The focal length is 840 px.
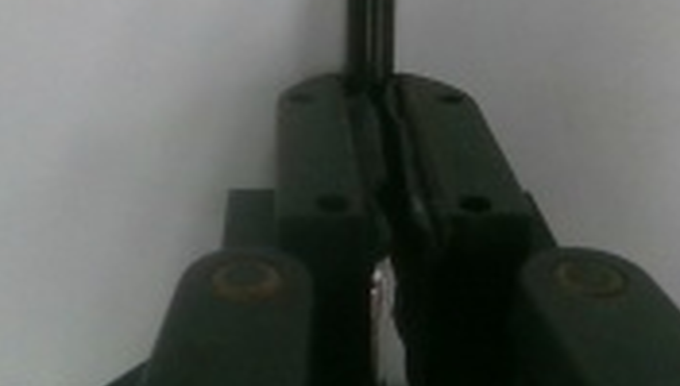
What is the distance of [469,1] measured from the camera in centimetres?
10.8

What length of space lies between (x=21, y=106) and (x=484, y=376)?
65mm

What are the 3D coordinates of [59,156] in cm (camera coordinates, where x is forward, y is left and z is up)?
(10.7, 3.6, 0.5)

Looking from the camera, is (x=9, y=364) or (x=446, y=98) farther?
(x=9, y=364)

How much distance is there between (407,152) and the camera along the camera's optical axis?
85 mm

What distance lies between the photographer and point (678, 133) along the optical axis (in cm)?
11.7

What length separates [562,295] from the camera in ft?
0.23

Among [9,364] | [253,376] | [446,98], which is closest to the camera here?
[253,376]

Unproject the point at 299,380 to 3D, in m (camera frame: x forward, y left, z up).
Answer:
(0.061, 0.003, -0.013)

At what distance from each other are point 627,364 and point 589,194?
0.186ft

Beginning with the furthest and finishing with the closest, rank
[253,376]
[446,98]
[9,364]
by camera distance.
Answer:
[9,364] → [446,98] → [253,376]

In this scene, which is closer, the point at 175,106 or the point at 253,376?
the point at 253,376

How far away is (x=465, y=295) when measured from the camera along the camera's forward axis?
0.255 ft

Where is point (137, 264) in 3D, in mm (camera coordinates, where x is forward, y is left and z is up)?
(112, 27, -9)

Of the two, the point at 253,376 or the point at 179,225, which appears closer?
the point at 253,376

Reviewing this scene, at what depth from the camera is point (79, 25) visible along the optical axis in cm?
10.3

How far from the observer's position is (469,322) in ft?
0.26

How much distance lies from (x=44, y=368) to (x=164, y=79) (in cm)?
4.3

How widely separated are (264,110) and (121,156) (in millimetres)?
20

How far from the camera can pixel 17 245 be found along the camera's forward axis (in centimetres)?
11.0

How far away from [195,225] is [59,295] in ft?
0.07

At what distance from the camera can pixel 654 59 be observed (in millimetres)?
113
